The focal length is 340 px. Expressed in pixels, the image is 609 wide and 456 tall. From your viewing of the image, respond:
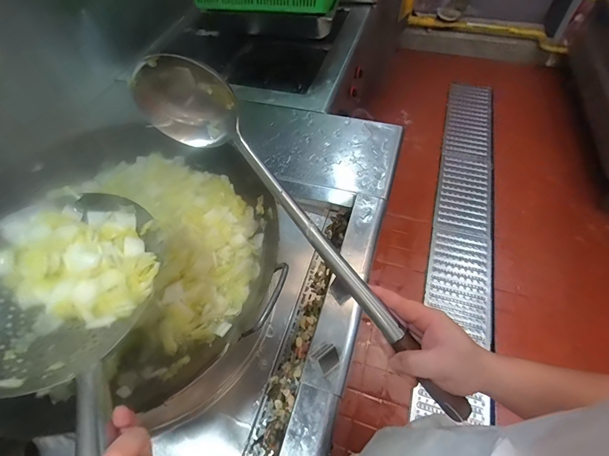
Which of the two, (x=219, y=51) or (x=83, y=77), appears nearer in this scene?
(x=83, y=77)

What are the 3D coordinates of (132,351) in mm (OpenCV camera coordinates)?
(-275, 199, 552)

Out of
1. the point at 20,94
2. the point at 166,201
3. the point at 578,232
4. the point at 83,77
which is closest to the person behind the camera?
the point at 166,201

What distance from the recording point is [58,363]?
40.1 cm

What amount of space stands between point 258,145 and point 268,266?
48.5 centimetres

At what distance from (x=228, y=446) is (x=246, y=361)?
1.151ft

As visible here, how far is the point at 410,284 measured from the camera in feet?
5.21

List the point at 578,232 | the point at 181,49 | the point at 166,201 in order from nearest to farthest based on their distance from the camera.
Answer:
the point at 166,201
the point at 181,49
the point at 578,232

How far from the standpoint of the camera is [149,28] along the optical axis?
124.0 centimetres

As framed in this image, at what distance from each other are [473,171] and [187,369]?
5.996 ft

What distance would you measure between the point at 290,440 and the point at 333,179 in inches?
23.61

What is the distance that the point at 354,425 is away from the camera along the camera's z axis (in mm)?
1251

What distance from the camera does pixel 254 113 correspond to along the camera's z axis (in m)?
1.03

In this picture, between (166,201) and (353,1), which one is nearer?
(166,201)

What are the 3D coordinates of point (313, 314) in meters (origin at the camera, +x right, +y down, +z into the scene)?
(0.020, 0.190, 0.758)

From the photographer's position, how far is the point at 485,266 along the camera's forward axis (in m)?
1.59

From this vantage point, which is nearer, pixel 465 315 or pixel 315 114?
pixel 315 114

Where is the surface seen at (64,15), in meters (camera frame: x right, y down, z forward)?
(-0.678, -0.600, 0.970)

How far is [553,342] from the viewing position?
1370mm

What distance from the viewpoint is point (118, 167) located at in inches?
29.97

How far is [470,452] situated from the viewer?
259 mm

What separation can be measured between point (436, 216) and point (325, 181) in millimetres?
1041

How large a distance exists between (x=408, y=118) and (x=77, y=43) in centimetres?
167.6
